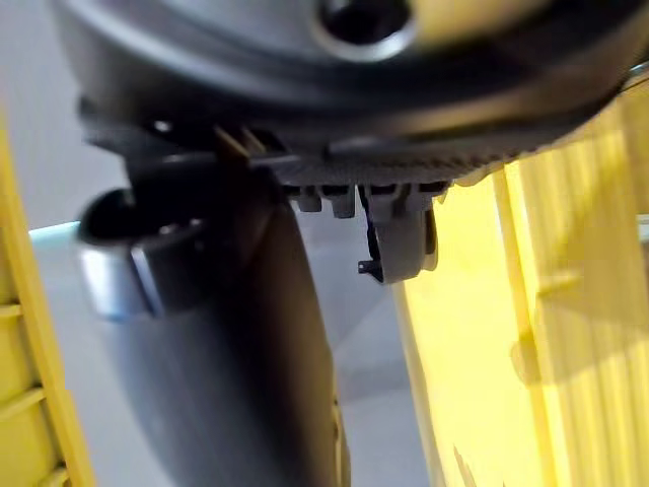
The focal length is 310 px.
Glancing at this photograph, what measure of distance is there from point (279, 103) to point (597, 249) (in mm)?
138

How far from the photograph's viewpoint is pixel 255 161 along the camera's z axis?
60 millimetres

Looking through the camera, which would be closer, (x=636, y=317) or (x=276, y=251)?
(x=276, y=251)

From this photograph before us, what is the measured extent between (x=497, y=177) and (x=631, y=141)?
51 millimetres

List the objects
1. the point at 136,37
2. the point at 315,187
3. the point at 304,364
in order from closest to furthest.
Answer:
the point at 136,37 → the point at 304,364 → the point at 315,187

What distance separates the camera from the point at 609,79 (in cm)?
5.1

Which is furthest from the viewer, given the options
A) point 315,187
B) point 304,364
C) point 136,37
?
point 315,187

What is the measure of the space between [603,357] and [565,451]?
45 millimetres

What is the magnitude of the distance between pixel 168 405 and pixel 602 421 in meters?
0.17

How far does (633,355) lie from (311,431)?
14.2 centimetres

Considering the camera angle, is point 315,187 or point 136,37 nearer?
point 136,37

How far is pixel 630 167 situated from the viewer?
0.12m

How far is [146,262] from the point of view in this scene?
4.4 cm

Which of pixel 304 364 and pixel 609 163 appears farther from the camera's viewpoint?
pixel 609 163

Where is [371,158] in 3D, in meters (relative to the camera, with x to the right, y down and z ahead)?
(0.008, -0.018, 0.063)

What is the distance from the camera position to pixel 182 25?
4.2 centimetres

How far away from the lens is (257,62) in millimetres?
46

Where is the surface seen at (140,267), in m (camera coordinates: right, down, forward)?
(-0.028, 0.003, 0.044)

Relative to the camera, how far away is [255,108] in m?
0.05

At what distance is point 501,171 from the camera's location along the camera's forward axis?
0.13 meters

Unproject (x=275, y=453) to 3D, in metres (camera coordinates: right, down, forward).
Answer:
(-0.012, 0.042, 0.064)

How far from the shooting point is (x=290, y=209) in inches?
2.85

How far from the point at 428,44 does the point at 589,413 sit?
16.2 cm
